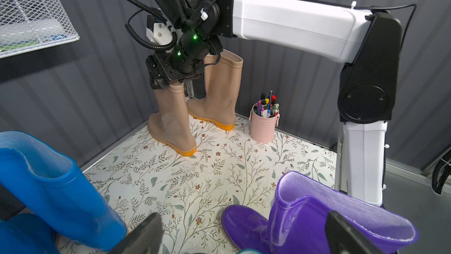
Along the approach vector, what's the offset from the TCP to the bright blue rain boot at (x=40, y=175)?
111 mm
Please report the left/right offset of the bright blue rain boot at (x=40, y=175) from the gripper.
268 mm left
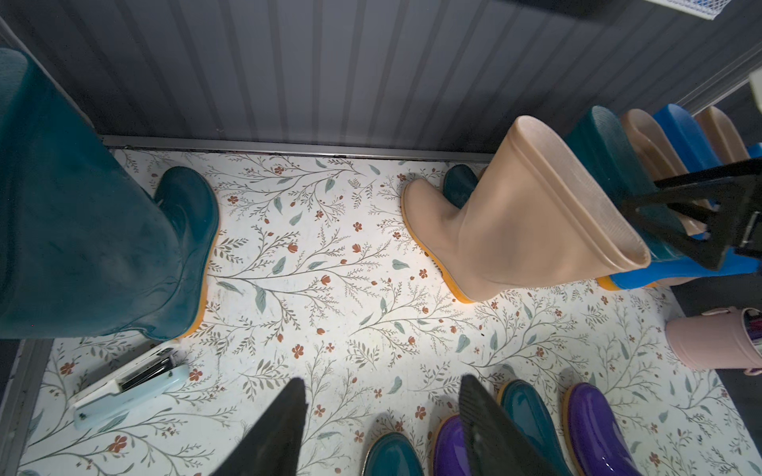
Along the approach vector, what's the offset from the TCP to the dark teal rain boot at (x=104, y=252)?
112 mm
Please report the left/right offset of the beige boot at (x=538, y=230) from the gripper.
172 mm right
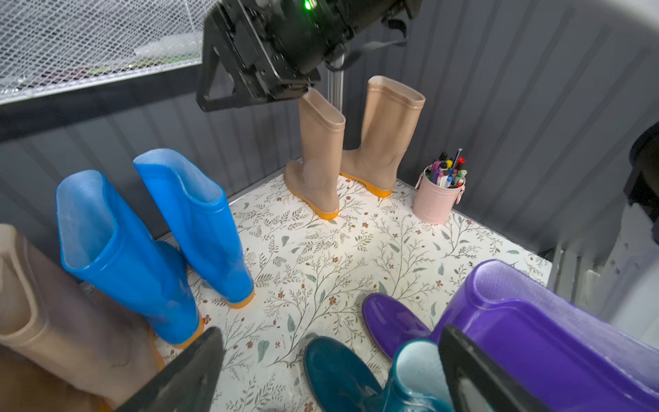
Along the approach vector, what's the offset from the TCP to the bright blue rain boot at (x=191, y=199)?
183 mm
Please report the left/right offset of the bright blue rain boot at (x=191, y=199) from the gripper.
163 mm left
